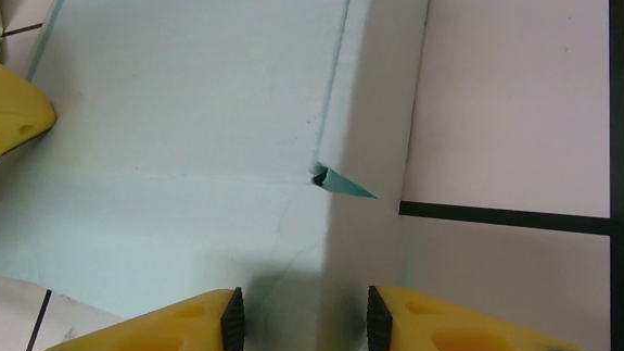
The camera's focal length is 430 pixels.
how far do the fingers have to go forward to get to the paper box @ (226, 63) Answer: 0.045 m.
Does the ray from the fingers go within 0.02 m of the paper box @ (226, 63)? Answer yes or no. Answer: No.
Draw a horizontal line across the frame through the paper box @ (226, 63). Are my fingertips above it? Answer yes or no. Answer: No.
